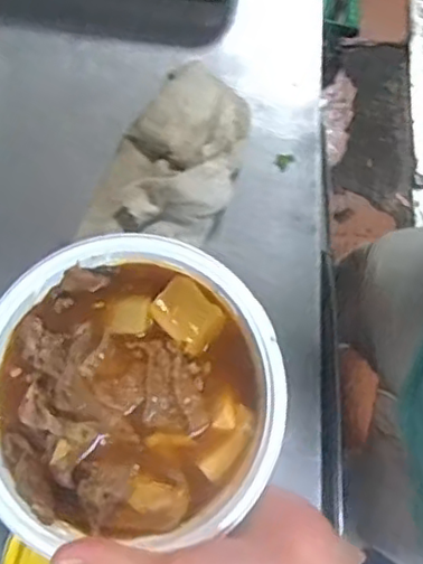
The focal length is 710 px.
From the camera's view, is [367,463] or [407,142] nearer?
[367,463]

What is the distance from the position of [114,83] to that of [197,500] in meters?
0.436

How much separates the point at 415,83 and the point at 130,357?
1348mm

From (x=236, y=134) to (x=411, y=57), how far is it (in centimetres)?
108.8

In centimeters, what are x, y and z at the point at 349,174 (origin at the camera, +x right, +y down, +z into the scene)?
(29.8, -23.4, 150.2)

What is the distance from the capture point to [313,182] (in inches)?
26.75

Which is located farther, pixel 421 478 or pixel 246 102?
pixel 246 102

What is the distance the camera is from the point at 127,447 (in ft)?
1.346

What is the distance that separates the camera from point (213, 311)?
415 millimetres

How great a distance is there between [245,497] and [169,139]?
363mm

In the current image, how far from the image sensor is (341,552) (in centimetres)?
38.1

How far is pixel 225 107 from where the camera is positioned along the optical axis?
655 millimetres

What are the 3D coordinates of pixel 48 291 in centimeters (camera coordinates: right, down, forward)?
(-9.5, 0.4, 41.8)

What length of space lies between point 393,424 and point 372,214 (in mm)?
953

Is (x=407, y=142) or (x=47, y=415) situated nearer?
(x=47, y=415)

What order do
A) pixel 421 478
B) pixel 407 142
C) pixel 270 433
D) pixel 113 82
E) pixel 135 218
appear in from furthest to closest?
pixel 407 142
pixel 113 82
pixel 135 218
pixel 421 478
pixel 270 433

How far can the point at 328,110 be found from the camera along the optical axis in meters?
1.500

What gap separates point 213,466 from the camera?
0.411 meters

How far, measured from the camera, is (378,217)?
1.487m

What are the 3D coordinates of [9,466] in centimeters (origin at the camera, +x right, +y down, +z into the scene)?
(-10.9, 9.7, 40.2)

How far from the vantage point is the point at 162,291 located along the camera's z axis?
1.344 feet

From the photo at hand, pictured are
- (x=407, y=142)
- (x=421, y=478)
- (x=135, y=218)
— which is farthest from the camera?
(x=407, y=142)

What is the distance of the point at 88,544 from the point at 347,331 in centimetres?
59.1
